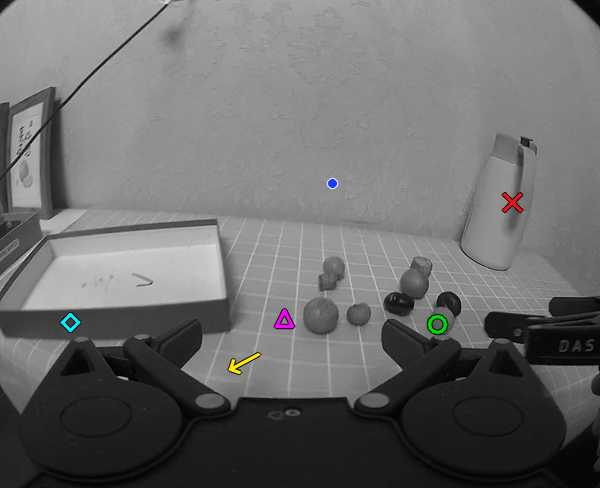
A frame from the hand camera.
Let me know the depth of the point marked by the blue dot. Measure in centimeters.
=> about 55.6 centimetres
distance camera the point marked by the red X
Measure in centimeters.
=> about 39.8 centimetres
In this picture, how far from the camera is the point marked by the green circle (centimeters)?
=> about 30.3 centimetres
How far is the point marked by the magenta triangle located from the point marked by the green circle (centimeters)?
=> about 18.8 centimetres
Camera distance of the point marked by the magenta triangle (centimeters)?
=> about 32.3 centimetres
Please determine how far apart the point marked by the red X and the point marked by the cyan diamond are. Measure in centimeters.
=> about 69.5 centimetres
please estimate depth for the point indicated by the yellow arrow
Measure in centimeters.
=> about 24.9 centimetres
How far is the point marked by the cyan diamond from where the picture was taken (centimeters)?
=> about 22.4 centimetres
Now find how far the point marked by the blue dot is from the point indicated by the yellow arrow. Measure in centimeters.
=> about 42.4 centimetres
